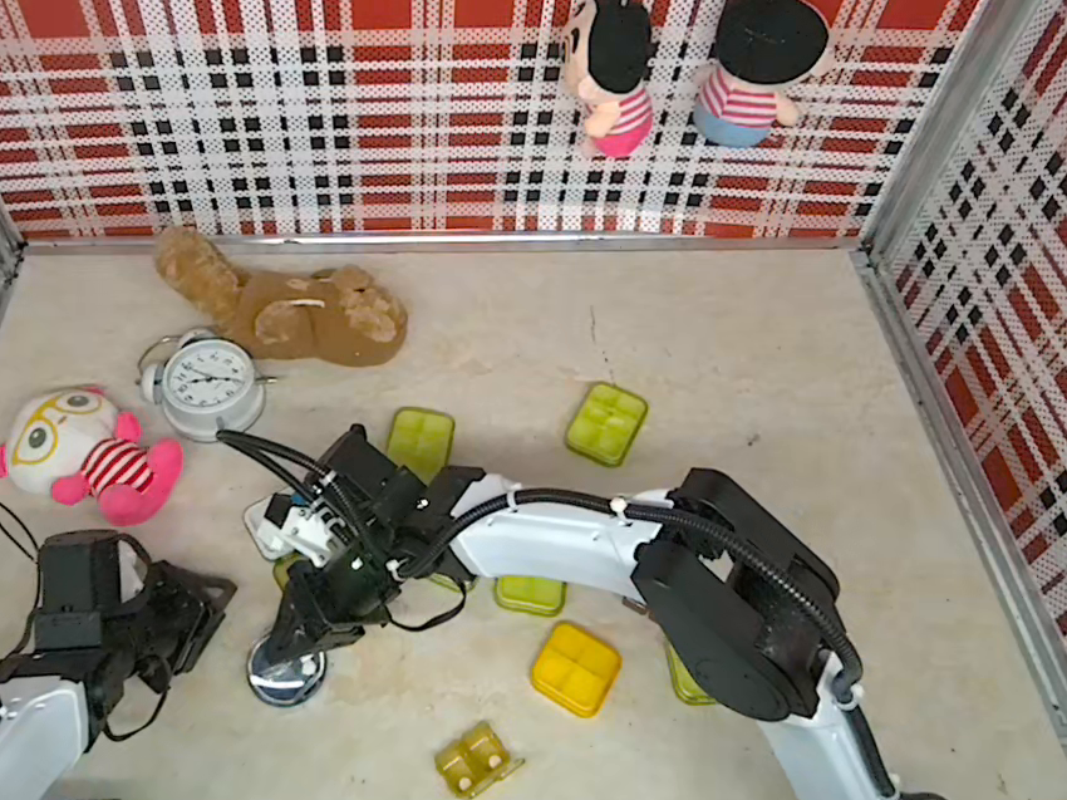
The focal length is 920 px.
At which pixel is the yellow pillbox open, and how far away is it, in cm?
(575, 671), 86.5 cm
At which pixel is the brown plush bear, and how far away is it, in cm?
(337, 315), 103.5 cm
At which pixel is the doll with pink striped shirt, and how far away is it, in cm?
(609, 60), 97.3 cm
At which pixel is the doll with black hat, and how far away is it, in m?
(767, 40), 0.946 m
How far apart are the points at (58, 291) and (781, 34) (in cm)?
92.1
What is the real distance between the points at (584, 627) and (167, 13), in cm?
78.7
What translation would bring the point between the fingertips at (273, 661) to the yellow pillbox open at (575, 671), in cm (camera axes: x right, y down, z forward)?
28.1, 1.8, 2.5
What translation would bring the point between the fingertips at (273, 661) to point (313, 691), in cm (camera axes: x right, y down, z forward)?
3.6, 3.2, 1.0
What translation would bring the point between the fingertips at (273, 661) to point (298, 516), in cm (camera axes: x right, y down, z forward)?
2.2, -13.1, 0.6
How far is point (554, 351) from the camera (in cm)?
112.6
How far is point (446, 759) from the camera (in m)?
0.826
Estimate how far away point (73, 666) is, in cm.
65.1
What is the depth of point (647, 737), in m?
0.842
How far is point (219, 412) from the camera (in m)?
1.023
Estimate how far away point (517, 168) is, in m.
1.220
